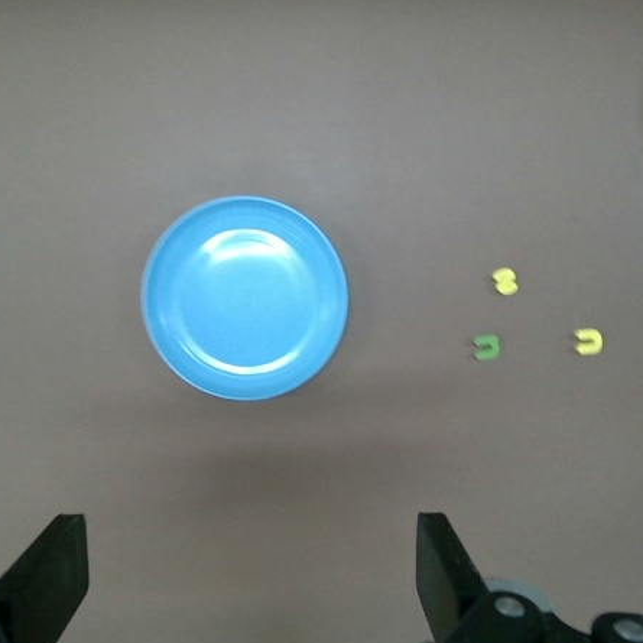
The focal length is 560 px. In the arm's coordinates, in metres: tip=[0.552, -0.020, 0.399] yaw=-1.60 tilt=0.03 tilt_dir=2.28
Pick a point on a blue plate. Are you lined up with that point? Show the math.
Blue plate: at (244, 299)
Spot straight below the gripper: (287, 332)
Offset right in the picture ≈ -0.042 m
Offset up in the picture ≈ 0.034 m
Picture right, in the arm's axes = (cos(yaw), sin(yaw)) = (cos(-1.60), sin(-1.60)) = (-0.029, -1.000)
Picture up, in the arm's axes = (-sin(yaw), cos(yaw)) = (1.000, -0.029)
Move = offset right * picture right + offset up * picture up = -0.042 * (-0.029, -1.000) + 0.034 * (1.000, -0.029) = (0.035, 0.041) m
New position = tip + move = (0.552, -0.020) + (0.035, 0.041) = (0.587, 0.021) m
Length of the move = sqrt(0.035^2 + 0.041^2) = 0.054 m
Lined up (within 0.02 m)? 0.054 >= 0.02, so no
